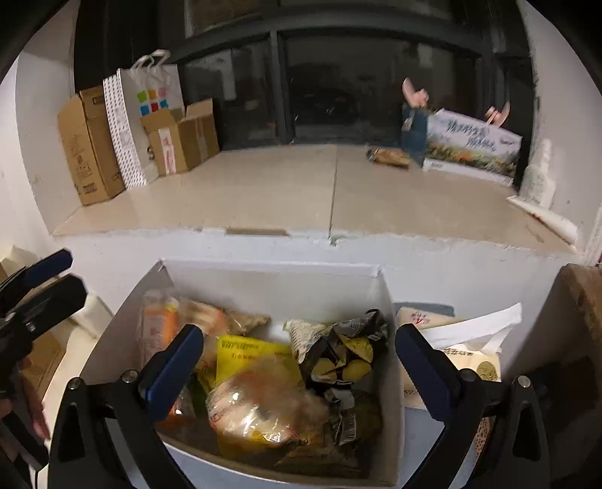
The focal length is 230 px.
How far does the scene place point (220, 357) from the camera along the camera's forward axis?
0.196 metres

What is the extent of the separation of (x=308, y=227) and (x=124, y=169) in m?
0.654

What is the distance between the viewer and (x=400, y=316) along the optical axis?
0.744 feet

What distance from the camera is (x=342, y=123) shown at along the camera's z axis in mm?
651

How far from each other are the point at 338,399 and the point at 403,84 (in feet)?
2.443

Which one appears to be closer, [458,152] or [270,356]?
[270,356]

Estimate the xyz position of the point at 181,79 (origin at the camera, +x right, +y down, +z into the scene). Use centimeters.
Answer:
(-43.6, -68.4, 59.6)

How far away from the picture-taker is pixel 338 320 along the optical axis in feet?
0.926

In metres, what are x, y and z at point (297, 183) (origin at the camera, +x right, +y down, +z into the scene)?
(0.002, -0.140, 0.408)

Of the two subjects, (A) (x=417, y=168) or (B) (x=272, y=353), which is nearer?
(B) (x=272, y=353)

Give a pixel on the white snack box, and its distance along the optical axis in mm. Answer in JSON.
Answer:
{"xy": [386, 302], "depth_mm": 201}

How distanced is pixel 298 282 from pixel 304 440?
0.536 ft

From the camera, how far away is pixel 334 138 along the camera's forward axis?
686 millimetres

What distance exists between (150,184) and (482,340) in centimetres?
79.0

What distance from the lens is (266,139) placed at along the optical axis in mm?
728

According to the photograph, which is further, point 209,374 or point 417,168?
point 417,168

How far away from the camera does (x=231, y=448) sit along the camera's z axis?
14.4 centimetres

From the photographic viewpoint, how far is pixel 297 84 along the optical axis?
589 millimetres
